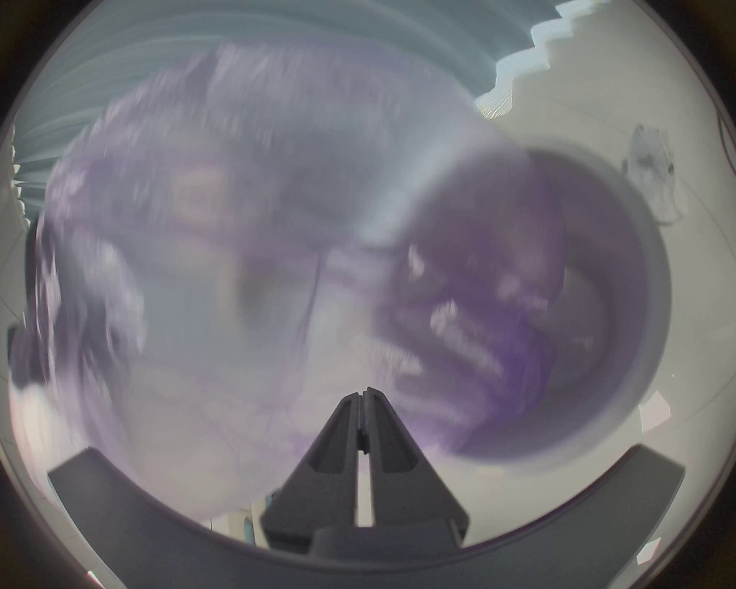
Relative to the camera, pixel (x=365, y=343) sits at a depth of 14.8 cm.
